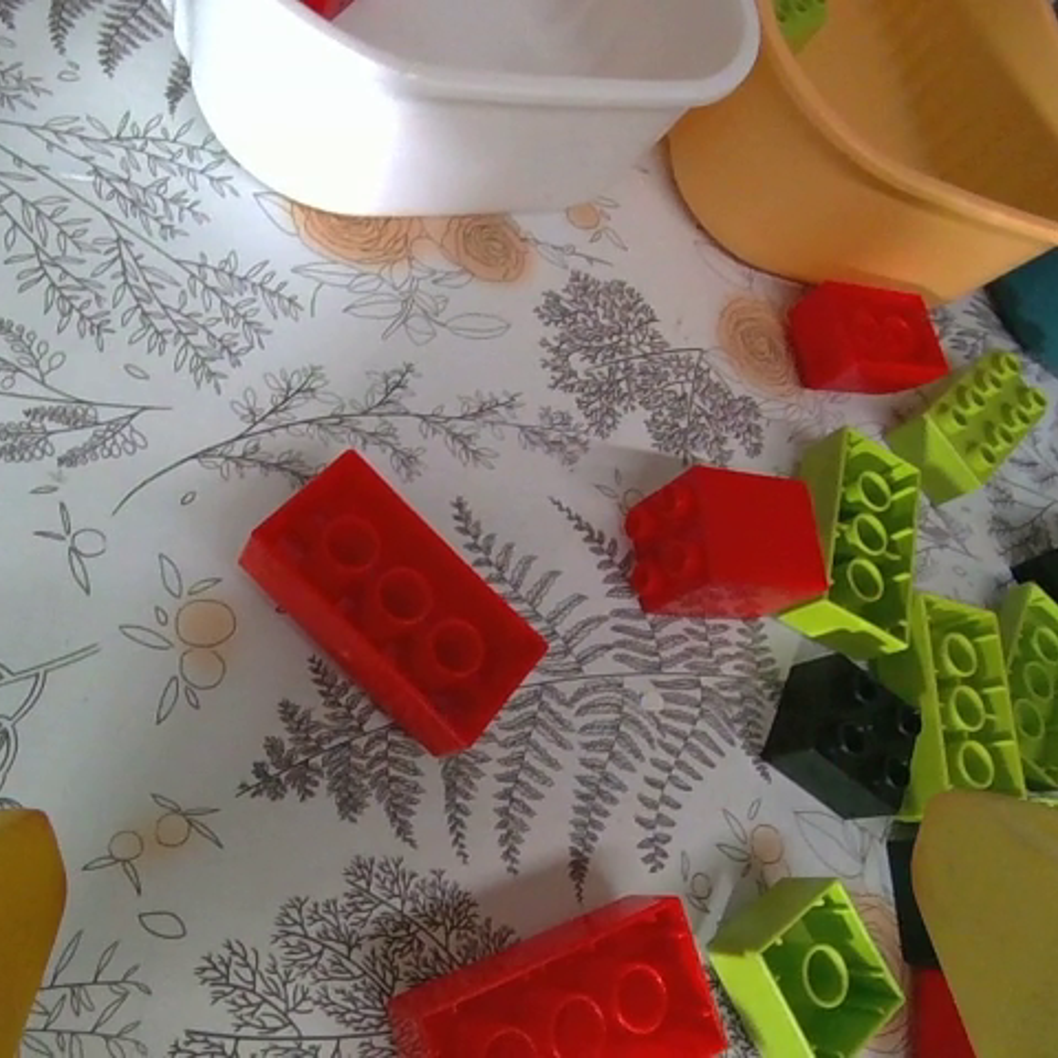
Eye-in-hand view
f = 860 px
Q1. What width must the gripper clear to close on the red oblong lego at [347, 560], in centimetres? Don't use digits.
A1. Four centimetres.

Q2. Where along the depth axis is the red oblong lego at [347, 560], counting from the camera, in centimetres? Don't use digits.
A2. Nineteen centimetres.

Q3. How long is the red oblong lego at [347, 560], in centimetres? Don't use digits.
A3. Six centimetres.

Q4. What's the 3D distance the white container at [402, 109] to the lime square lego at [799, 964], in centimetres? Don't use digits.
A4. Twenty-one centimetres.

